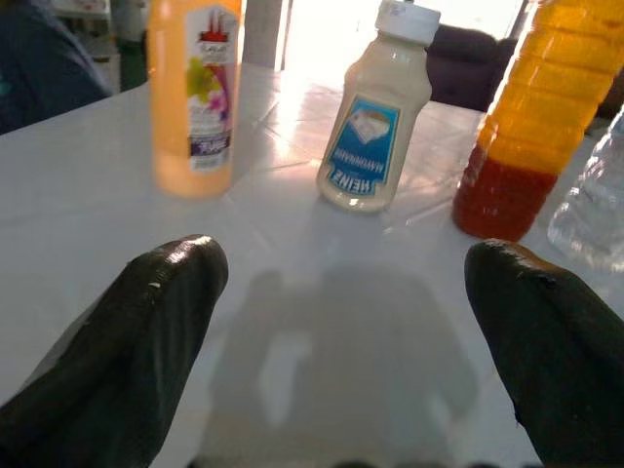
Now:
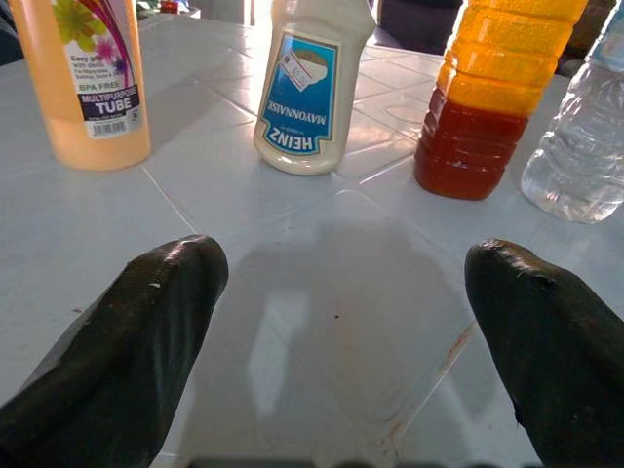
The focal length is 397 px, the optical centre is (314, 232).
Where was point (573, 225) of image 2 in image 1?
[596, 273]
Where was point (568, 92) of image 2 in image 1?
[593, 156]
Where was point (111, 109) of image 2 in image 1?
[211, 148]
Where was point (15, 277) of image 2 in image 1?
hidden
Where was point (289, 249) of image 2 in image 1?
[351, 273]
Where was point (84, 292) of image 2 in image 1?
hidden
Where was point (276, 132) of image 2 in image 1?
[339, 174]
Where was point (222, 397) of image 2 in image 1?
[312, 385]
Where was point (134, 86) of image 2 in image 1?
[230, 130]
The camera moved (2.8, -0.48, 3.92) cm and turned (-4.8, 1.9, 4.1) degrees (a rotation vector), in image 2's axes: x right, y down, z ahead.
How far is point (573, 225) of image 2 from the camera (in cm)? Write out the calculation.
In image 1: (596, 273)
Lens distortion: small
Without the rotation = (596, 273) rotated by (4.8, -1.9, -4.1) degrees = (577, 220)
Shift in y = 220 - 225 = -5 px, too small to triangulate
Depth by eye ~ 26.4 cm
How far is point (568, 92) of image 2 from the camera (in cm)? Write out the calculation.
In image 1: (593, 156)
Lens distortion: small
Without the rotation = (593, 156) rotated by (4.8, -1.9, -4.1) degrees = (572, 104)
Shift in y = 104 - 92 = 12 px
Pixels from centre = 104 - 232 = -128 px
Depth = (focal length * move down - pixels from centre * move ahead) / shift = (397 * (-0.48) - (-128) * 3.92) / 12 = (-190.56 - (-501.76)) / 12 = 311.2 / 12 = 25.9 cm
